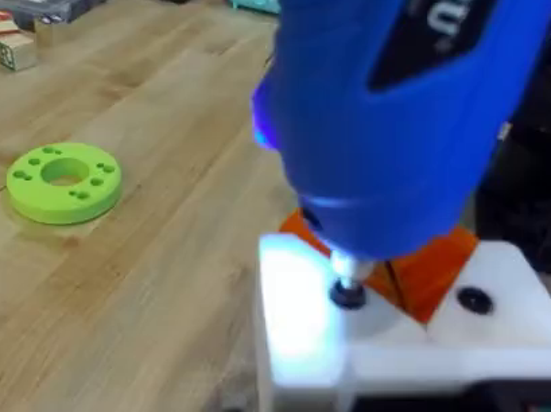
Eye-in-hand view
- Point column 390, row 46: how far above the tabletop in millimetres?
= 252
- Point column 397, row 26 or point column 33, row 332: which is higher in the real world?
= point column 397, row 26
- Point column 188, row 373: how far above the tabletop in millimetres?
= 0
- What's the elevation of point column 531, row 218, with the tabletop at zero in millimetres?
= 20
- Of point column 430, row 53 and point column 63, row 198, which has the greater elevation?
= point column 430, row 53
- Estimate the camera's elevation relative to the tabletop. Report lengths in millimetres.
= 279
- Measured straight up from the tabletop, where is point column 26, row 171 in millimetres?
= 19
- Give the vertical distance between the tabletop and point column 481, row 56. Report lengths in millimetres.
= 252
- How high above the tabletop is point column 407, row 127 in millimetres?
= 239
